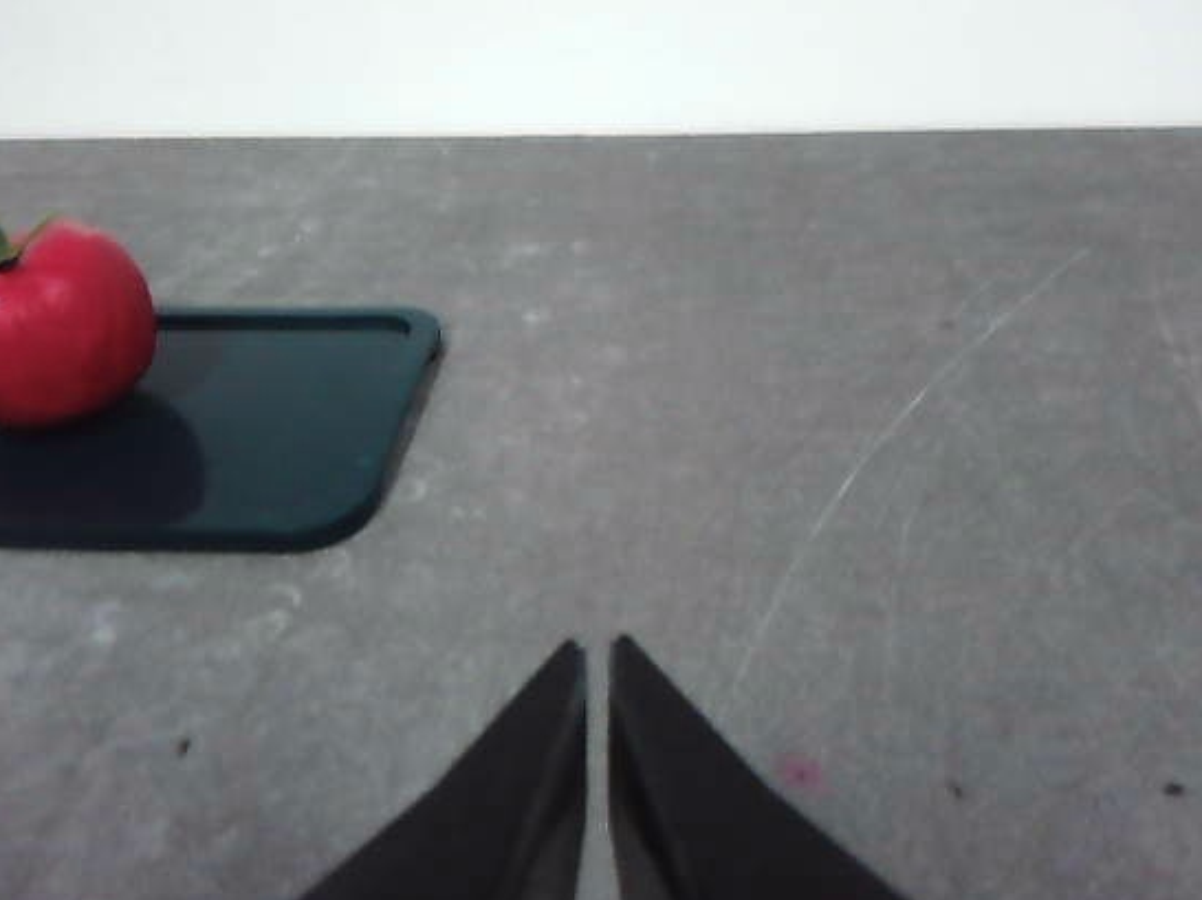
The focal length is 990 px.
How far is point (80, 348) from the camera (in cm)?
35.6
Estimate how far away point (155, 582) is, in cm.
31.4
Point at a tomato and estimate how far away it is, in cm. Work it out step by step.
Position in the image: (29, 322)
Edges: (26, 233), (33, 426)
Apparent size = sqrt((33 - 26)**2 + (426 - 233)**2) = 193 px
Real size ~ 7.2 cm
Depth = focal length * real size / apparent size = 990 * 7.2 / 193 = 36.9 cm
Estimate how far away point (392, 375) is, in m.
0.408
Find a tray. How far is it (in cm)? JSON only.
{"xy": [287, 436], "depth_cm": 37.3}
